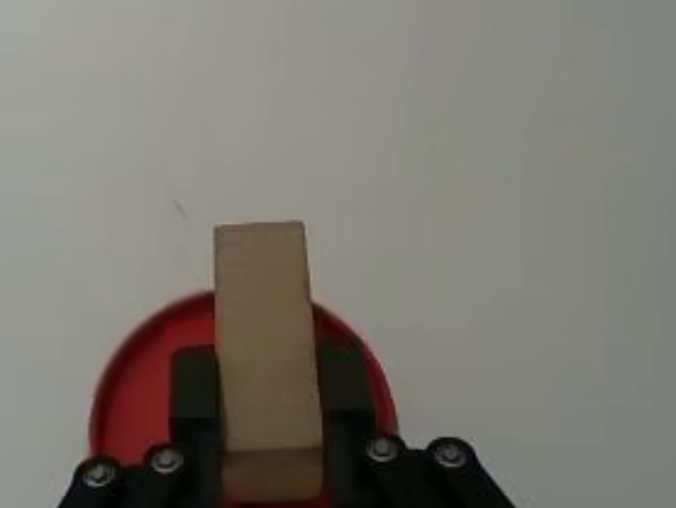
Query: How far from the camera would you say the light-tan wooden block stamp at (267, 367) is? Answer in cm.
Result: Estimated at 16.9 centimeters.
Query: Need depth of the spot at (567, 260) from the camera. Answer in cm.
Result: Its depth is about 24.9 centimeters.
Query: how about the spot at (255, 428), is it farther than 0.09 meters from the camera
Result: Yes
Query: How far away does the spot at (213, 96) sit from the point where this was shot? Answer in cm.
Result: Its depth is about 26.5 centimeters.
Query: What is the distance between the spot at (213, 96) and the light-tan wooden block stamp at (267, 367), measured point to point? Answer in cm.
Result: They're about 11.7 centimeters apart.
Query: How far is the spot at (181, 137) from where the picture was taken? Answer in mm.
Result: Looks like 257 millimeters.
